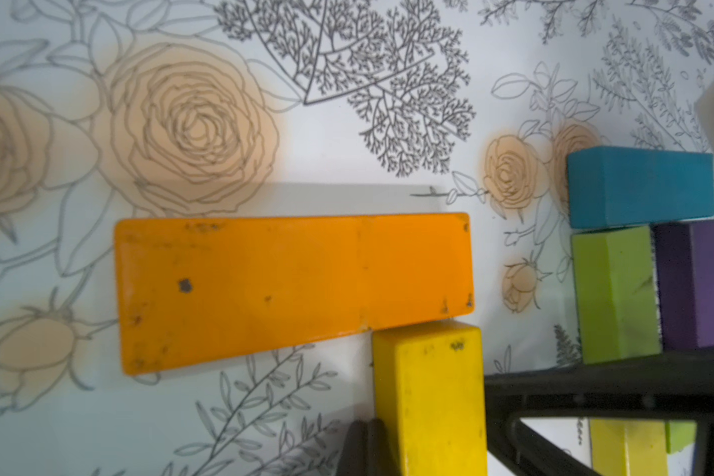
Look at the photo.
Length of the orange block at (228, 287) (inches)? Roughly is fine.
3 inches
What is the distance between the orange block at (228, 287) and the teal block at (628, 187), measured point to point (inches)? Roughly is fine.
6 inches
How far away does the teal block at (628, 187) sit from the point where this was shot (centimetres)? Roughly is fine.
13 centimetres
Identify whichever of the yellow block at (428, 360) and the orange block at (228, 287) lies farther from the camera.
the yellow block
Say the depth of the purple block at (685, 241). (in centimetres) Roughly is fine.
16 centimetres
